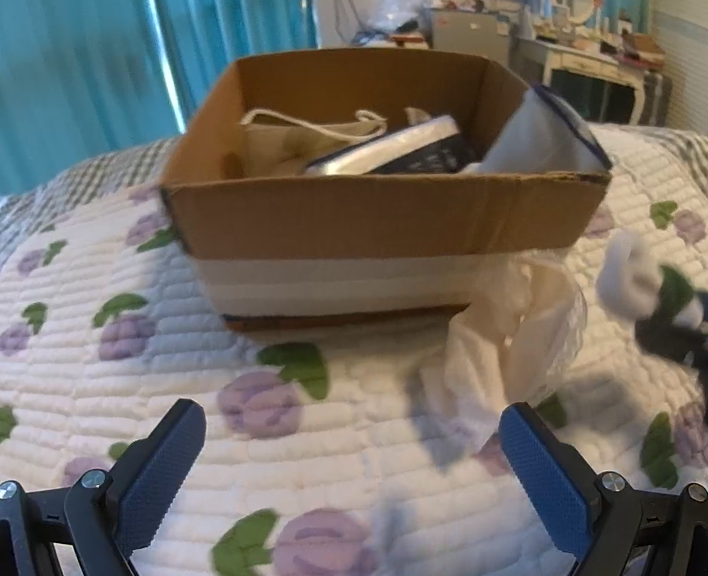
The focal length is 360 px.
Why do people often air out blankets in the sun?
Sunlight and fresh air help dry out moisture and reduce musty smells.

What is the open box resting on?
A flowered quilt.

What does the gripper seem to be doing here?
Possibly packing or unpacking a box.

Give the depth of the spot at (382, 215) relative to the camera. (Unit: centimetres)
Roughly 14.4 centimetres

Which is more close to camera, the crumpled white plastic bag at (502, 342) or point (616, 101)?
The crumpled white plastic bag at (502, 342)

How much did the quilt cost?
Can't tell from the photo.

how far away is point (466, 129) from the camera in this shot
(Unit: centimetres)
Roughly 30.4 centimetres

